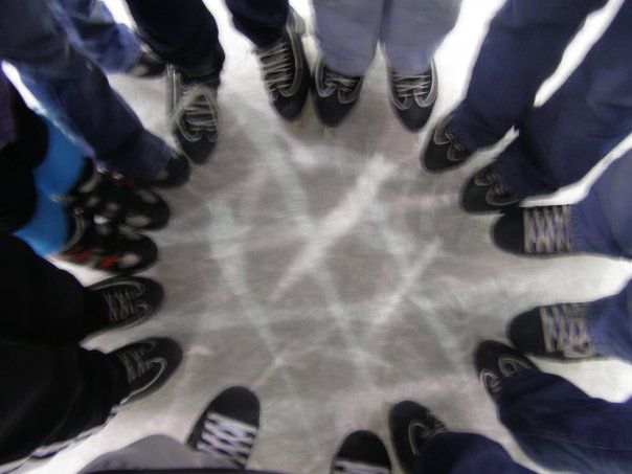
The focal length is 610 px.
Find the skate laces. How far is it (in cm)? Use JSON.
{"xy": [227, 438], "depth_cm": 93.7}
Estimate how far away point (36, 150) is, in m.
0.805
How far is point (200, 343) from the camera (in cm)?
100.6
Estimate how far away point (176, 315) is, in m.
1.016
